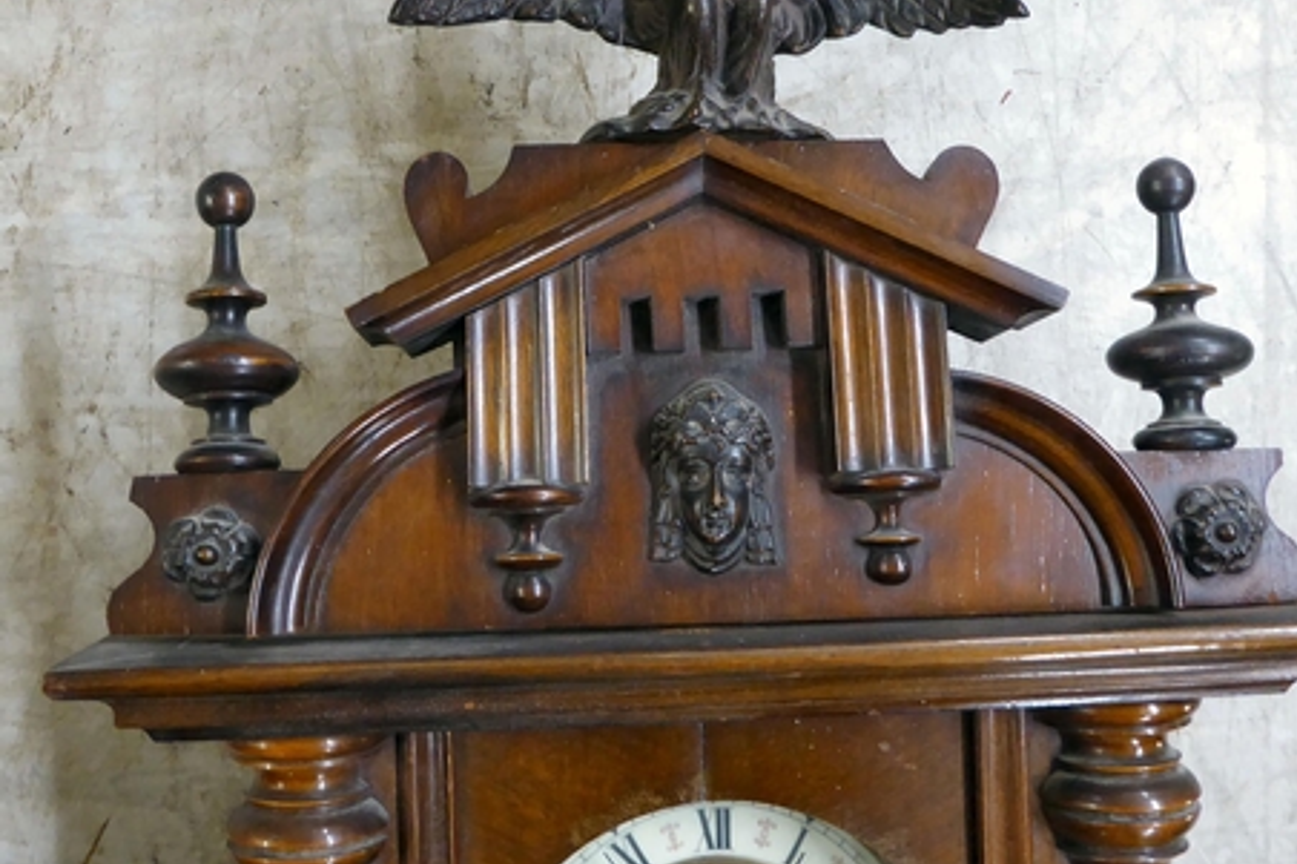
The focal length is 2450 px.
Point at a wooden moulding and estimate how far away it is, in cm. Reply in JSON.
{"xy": [701, 667], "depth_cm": 73.9}
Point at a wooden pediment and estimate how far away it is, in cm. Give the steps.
Position in the image: (678, 182)
Edge pixels: (414, 228), (1057, 285)
Apparent size = sqrt((1057 - 414)**2 + (285 - 228)**2) = 646 px
Actual size ~ 20.4 cm
Depth = focal length * actual size / apparent size = 2450 * 20.4 / 646 = 77.4 cm
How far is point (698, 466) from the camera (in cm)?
76.3
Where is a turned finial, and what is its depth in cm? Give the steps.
Position in the image: (225, 345)
Edge pixels: (225, 173), (228, 472)
Apparent size = sqrt((228 - 225)**2 + (472 - 173)**2) = 299 px
Actual size ~ 9.5 cm
Depth = focal length * actual size / apparent size = 2450 * 9.5 / 299 = 77.8 cm
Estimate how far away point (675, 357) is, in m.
0.78
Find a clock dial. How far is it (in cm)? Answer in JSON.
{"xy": [724, 851], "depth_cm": 77.6}
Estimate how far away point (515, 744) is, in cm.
77.9
